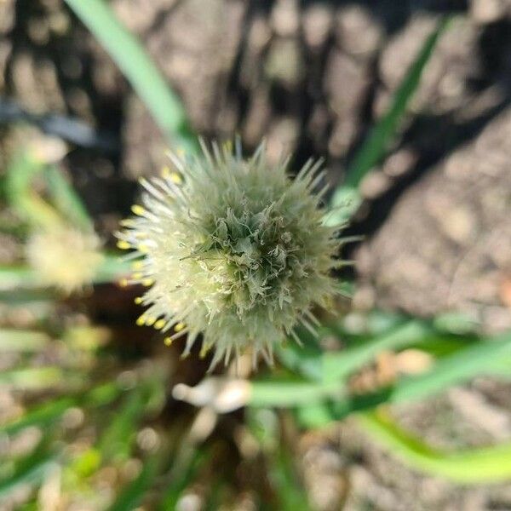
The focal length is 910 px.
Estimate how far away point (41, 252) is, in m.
0.260
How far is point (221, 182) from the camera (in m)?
0.194
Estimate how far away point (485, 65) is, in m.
0.268
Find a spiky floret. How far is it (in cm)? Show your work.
Pixel: (231, 250)
Opposite edges: (134, 206), (328, 300)
Size in the image = √((328 - 134)² + (300 - 206)²) = 216 px
Actual size ≈ 4.5 cm
Distance = focal length × actual size / size in the image = 910 × 4.5 / 216 = 19.0 cm
